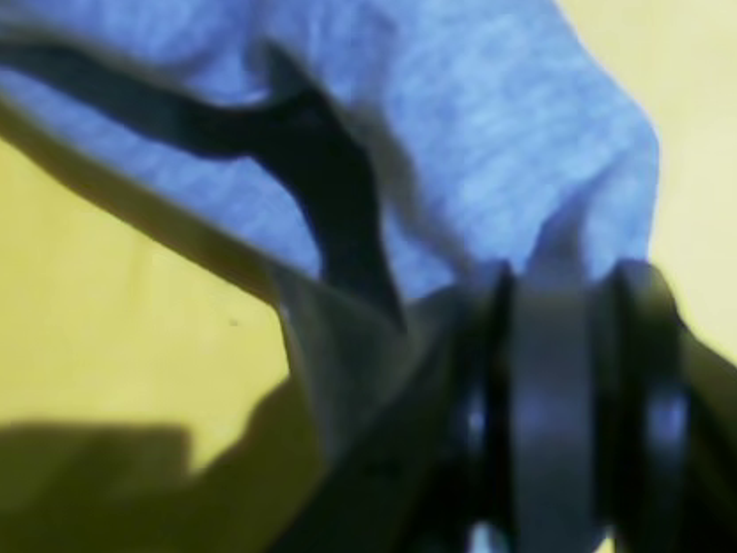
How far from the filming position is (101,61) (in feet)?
0.568

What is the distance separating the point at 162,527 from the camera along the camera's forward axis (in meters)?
0.223

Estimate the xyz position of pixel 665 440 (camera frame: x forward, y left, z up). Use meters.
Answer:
(0.086, -0.027, -0.015)

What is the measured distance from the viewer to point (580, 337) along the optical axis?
0.094m

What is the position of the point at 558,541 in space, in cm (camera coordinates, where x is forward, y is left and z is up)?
(9.1, -1.8, -2.6)

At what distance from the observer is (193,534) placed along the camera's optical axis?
0.226 m

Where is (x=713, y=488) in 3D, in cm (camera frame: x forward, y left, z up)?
(8.0, -3.0, -1.9)

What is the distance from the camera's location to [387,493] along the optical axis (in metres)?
0.081

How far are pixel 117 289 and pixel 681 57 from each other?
0.164 meters

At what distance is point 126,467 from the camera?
220 millimetres

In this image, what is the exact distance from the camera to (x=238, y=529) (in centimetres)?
23.0

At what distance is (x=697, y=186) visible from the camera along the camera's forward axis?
10.95 inches

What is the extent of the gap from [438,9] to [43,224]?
0.101 meters

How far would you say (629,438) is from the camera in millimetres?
89
